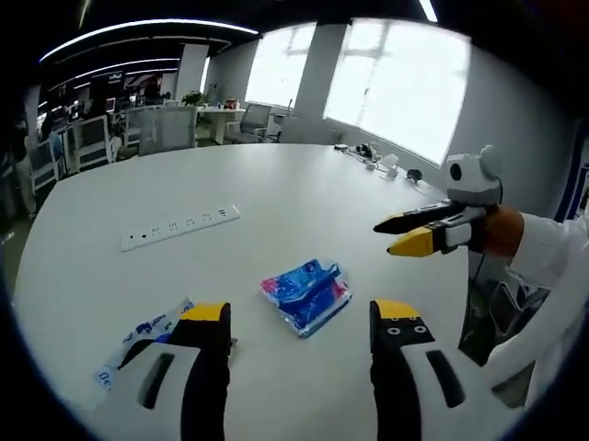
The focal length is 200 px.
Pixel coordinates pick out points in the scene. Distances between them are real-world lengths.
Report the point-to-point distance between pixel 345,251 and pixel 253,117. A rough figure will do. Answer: Around 292 cm
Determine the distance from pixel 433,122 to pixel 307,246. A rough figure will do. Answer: Around 220 cm
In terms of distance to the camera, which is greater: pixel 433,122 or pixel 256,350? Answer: Pixel 433,122
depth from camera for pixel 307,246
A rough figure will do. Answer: Around 42 cm
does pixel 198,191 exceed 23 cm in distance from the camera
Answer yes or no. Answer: Yes
